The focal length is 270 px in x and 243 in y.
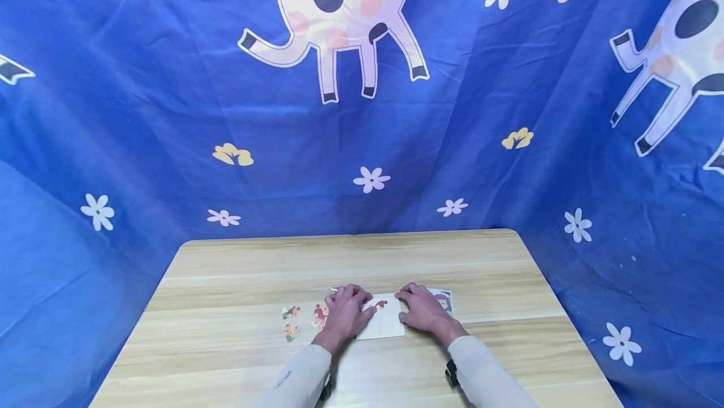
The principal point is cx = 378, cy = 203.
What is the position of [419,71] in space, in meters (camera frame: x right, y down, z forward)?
(0.071, -0.254, 0.463)

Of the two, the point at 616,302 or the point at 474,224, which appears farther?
the point at 474,224

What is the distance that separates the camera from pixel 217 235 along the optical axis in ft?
2.393

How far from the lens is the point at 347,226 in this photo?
2.549 feet

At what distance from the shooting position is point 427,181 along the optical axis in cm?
66.7

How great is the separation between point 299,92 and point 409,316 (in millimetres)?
529

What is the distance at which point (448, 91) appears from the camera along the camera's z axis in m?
0.479

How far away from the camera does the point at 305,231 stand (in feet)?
2.511

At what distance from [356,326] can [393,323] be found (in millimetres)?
107

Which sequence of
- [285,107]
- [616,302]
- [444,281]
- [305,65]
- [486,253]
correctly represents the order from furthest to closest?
[486,253]
[444,281]
[616,302]
[285,107]
[305,65]

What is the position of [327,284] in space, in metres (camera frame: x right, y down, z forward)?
(-0.130, 0.227, 0.674)

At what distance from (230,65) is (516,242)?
0.852 m

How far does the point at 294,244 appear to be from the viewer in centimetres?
76.7

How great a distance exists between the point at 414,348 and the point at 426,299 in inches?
4.89

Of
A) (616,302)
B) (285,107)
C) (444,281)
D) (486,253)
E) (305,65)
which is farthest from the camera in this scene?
(486,253)

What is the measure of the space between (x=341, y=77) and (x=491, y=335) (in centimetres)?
67.6

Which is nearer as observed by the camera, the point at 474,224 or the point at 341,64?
the point at 341,64

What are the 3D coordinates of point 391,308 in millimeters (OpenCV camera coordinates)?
(31, 282, 645)

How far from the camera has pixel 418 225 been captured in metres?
0.814

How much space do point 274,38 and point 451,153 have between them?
40.8 centimetres

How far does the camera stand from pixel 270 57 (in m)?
0.385

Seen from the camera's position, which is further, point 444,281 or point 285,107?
point 444,281

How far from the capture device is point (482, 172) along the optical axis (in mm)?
673
